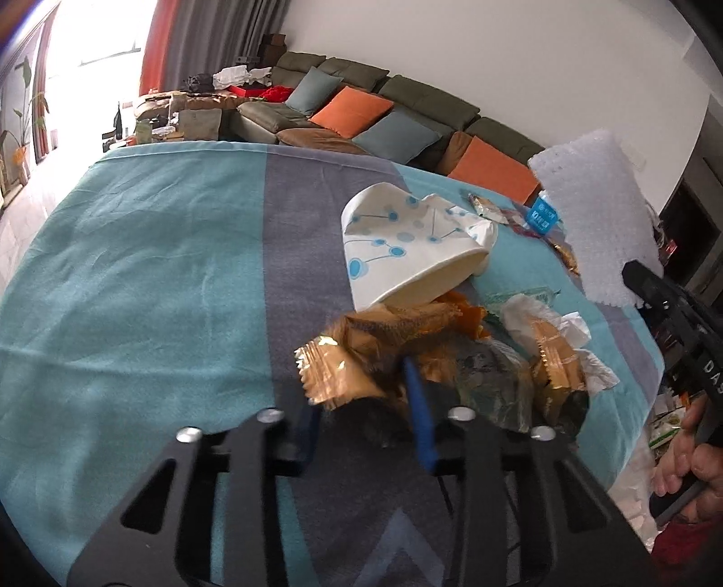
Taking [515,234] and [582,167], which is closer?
[582,167]

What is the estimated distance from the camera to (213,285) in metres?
0.138

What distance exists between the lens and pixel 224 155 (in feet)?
0.767

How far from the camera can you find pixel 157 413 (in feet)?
0.271

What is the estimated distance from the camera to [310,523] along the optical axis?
7.8 cm

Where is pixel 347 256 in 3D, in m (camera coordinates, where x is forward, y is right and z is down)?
(0.145, -0.009, -0.018)

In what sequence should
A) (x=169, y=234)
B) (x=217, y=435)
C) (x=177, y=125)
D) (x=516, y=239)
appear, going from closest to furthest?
(x=217, y=435), (x=169, y=234), (x=516, y=239), (x=177, y=125)

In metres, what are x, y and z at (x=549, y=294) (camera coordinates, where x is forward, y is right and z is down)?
(0.262, 0.206, 0.003)

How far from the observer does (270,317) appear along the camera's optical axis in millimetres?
138

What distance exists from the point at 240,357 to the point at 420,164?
1.579m

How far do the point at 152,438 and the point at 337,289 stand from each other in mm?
130

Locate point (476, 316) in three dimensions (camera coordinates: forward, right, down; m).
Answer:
(0.129, 0.055, 0.012)

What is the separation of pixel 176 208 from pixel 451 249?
0.634 ft

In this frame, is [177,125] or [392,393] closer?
[392,393]

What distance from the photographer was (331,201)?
237mm

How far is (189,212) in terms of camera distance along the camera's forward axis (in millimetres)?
169

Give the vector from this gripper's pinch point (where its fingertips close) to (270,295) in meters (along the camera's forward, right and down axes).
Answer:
(0.017, -0.052, -0.032)

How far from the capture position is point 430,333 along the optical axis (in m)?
0.115

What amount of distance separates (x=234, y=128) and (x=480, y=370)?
7.550ft

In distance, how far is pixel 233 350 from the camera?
118mm

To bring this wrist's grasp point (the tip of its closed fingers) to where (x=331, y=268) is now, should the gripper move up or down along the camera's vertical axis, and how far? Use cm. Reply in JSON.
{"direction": "up", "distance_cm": 5.0}

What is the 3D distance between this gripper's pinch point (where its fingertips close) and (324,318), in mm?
36

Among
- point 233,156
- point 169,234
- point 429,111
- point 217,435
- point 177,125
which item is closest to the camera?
point 217,435

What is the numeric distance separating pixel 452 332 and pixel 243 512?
11.1 cm

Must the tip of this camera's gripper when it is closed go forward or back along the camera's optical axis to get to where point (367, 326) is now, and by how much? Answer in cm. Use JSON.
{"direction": "back", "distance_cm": 3.1}

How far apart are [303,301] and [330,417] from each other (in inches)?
2.68

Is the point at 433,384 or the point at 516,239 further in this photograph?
the point at 516,239
